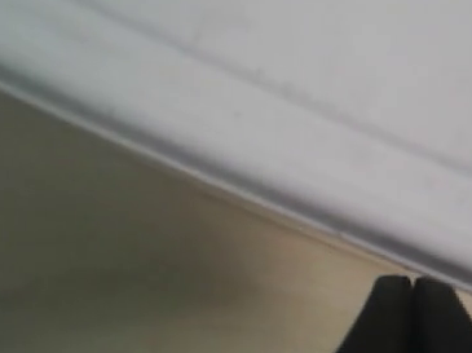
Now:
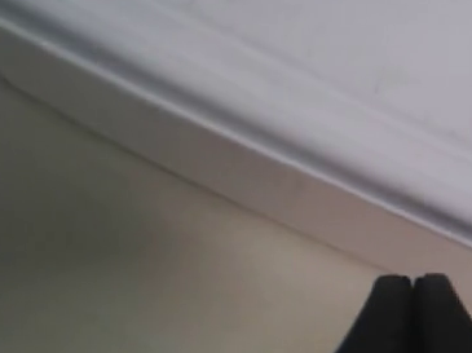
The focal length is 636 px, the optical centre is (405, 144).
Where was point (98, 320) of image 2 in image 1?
out of view
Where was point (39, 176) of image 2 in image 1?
out of view
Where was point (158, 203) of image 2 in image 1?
out of view
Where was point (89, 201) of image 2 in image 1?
out of view
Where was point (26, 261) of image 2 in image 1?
out of view
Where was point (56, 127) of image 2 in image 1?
out of view
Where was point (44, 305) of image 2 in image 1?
out of view
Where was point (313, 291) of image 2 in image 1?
out of view
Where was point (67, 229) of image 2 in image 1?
out of view
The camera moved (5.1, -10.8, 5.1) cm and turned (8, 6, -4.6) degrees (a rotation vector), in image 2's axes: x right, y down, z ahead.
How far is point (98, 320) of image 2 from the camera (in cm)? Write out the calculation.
In image 1: out of view, so can't triangulate
Estimated depth ≈ 15.6 cm
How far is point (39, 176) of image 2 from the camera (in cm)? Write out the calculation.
In image 1: out of view, so can't triangulate
Estimated depth ≈ 16.7 cm
